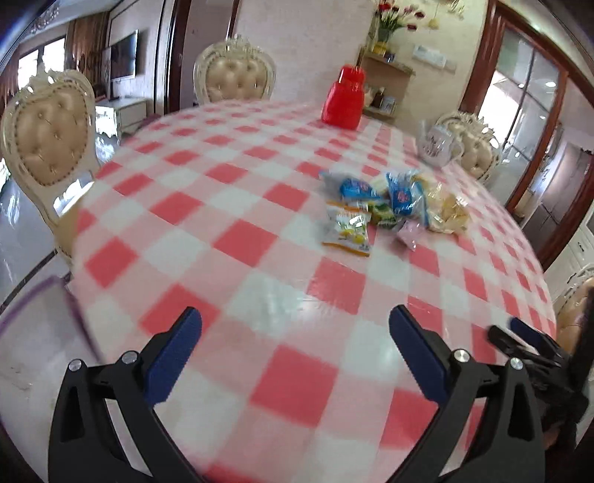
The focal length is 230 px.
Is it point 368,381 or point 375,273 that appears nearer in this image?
point 368,381

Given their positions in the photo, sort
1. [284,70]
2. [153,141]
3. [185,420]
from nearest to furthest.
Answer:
[185,420]
[153,141]
[284,70]

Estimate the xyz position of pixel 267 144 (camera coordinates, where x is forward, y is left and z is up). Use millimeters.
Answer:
(468, 64, 220)

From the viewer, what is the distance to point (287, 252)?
0.251 m

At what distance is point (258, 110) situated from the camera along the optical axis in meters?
0.700

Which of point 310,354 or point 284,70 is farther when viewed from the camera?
point 284,70

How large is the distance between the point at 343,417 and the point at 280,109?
2.963 ft

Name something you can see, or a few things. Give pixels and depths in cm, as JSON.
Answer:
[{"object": "white teapot", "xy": [434, 145], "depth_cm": 61.3}, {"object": "red-and-white checked table", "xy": [241, 238], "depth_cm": 25.2}, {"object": "red jar", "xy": [343, 99], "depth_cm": 63.2}]

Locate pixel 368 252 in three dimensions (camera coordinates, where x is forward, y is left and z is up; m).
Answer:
(0.270, -0.088, -0.010)

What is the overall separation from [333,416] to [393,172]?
21.03 inches

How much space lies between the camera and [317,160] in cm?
45.4

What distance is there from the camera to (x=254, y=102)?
801 millimetres

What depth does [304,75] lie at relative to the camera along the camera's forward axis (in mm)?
1210

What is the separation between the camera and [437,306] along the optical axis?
235 mm

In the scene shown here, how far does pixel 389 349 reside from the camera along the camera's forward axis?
0.188 meters

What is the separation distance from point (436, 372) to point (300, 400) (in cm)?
11.8

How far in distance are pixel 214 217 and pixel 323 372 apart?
0.694ft

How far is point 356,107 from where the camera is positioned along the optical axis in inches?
25.98
